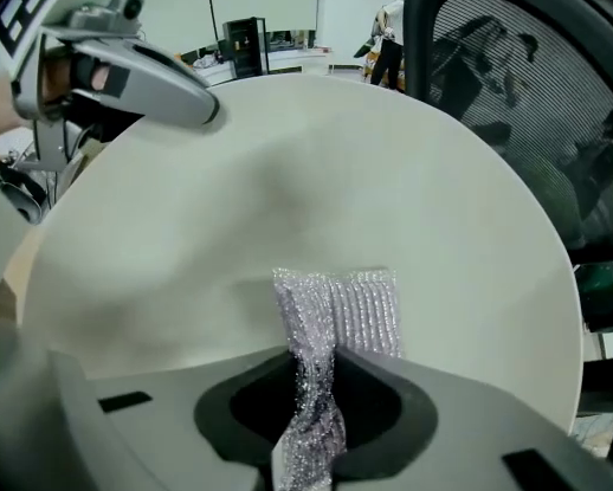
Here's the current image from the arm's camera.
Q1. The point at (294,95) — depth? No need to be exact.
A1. 13 cm.

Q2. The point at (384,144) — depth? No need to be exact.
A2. 13 cm.

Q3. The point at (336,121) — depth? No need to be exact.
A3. 13 cm.

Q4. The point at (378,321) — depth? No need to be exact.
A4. 11 cm.

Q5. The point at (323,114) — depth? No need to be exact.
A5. 13 cm.

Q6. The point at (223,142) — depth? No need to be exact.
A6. 13 cm.

